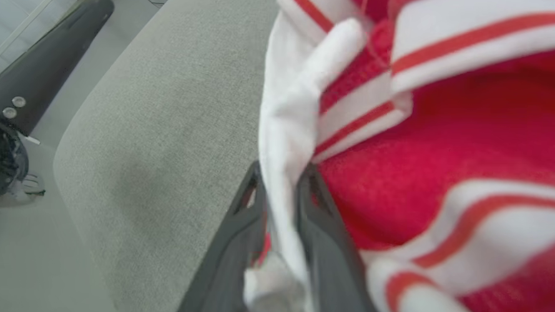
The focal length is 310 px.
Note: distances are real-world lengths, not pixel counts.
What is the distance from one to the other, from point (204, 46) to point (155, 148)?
0.10 meters

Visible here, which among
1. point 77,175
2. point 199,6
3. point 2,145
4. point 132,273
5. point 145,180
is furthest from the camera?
point 199,6

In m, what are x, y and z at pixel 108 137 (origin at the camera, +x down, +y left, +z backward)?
(-0.017, 0.152, -0.277)

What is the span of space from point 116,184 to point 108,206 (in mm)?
18

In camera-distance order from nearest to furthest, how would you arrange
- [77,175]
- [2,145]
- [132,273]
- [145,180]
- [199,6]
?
[2,145]
[132,273]
[145,180]
[77,175]
[199,6]

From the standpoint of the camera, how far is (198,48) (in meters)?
0.28

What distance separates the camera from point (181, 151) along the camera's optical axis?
8.51 inches

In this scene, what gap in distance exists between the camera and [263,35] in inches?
9.51

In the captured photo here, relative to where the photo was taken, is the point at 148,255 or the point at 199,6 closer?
the point at 148,255

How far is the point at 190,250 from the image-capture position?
176mm

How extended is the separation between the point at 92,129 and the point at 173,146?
136 millimetres

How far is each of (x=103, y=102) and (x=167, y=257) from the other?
0.710ft

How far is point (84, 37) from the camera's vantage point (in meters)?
0.16

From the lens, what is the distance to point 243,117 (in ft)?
0.67

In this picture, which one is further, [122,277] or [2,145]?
[122,277]

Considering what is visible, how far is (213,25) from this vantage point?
291 mm

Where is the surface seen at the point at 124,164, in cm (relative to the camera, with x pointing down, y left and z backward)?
(0.6, 12.1, -24.4)

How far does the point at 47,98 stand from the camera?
15.6 cm

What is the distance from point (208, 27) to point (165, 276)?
225mm

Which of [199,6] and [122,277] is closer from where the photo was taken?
[122,277]

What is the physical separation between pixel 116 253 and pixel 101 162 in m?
0.10

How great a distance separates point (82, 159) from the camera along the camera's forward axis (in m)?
0.28

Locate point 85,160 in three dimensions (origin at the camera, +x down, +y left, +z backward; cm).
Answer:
(0.4, 17.6, -28.1)
